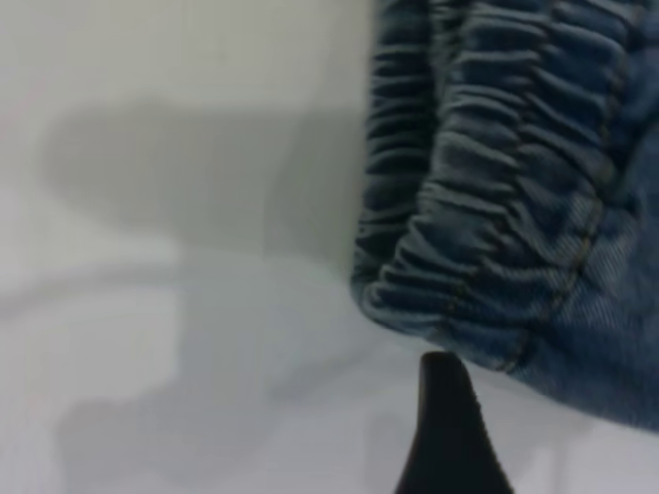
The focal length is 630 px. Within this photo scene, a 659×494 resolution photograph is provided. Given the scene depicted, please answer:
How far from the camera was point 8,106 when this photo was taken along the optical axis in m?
0.154

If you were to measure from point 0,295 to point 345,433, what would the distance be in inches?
3.54

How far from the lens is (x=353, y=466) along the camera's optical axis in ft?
0.526

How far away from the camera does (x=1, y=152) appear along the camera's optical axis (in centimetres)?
15.2

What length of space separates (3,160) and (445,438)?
0.123 meters

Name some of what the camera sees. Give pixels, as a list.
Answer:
- ruffled waistband (494, 206)

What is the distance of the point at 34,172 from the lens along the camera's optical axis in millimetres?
154

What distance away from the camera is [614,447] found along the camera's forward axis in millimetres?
176

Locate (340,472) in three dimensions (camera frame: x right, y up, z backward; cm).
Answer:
(0.1, -5.5, -16.0)

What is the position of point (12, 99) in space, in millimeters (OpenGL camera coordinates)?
(-78, 38, -154)

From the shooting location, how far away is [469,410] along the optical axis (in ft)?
0.336

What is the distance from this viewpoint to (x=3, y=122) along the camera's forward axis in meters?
0.153

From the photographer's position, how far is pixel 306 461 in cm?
15.9
